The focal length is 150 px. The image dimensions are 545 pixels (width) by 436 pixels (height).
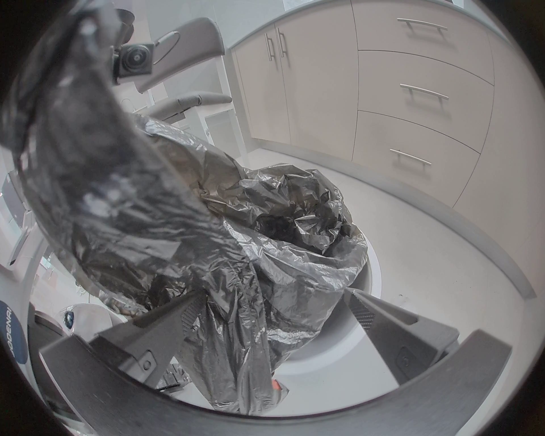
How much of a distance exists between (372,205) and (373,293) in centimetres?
52.9

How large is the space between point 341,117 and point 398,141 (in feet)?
0.792

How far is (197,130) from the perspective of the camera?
23.1cm

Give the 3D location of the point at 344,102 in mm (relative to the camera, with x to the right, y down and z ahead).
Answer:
(278, -447, 438)

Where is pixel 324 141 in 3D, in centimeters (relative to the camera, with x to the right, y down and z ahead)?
(24.8, -36.5, 63.1)

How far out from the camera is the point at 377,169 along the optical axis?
0.504 m

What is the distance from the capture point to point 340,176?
0.704 meters

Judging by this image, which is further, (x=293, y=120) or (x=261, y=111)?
(x=261, y=111)

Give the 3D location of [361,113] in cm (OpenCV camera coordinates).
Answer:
(33.2, -38.8, 41.9)

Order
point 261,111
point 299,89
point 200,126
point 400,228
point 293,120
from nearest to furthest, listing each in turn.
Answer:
point 200,126
point 400,228
point 299,89
point 293,120
point 261,111

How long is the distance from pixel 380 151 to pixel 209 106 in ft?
1.911

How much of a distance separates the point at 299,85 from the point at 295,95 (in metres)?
0.056

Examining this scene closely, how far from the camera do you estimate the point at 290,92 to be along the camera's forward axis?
578 mm

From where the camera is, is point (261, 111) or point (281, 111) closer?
point (281, 111)

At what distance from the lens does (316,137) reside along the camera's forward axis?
64.9 cm

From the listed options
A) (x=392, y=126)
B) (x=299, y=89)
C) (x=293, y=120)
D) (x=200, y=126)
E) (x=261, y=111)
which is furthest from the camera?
(x=261, y=111)

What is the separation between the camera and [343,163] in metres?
0.677

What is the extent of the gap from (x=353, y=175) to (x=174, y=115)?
0.759m

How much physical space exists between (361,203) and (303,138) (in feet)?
1.444

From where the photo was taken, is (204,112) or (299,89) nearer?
(204,112)

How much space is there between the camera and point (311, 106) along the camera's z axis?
21.83 inches

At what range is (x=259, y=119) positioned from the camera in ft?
2.843

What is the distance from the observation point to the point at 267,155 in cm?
101.0
